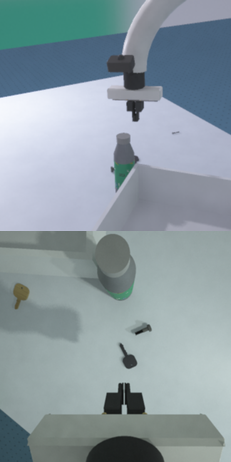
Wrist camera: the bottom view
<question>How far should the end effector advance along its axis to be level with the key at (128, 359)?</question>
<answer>10.8 cm</answer>
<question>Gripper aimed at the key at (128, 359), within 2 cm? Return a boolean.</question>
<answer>True</answer>
